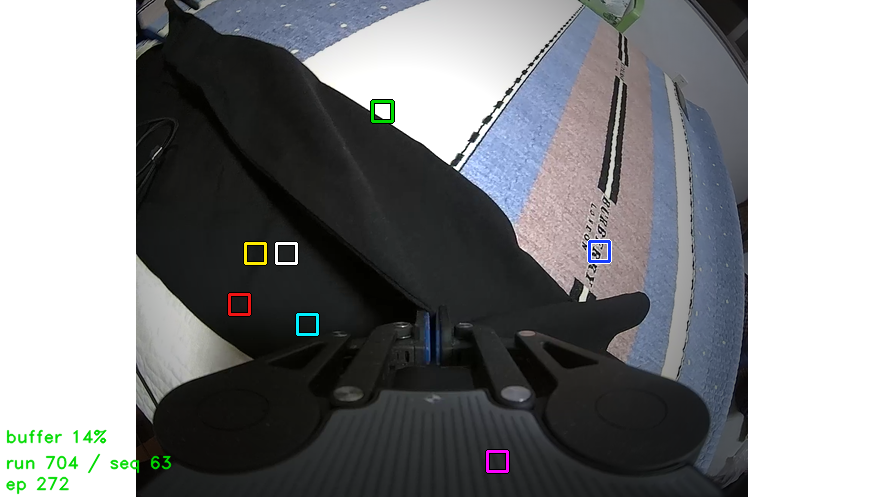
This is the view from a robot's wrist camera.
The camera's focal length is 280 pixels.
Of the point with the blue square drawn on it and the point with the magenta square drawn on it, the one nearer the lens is the point with the magenta square drawn on it.
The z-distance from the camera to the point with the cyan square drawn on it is 165 mm.
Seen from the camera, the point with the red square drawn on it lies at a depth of 155 mm.
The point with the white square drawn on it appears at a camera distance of 172 mm.
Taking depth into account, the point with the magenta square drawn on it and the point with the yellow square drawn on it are 186 mm apart.
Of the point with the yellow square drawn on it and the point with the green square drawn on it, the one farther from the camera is the point with the green square drawn on it.
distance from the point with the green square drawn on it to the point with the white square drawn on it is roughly 174 mm
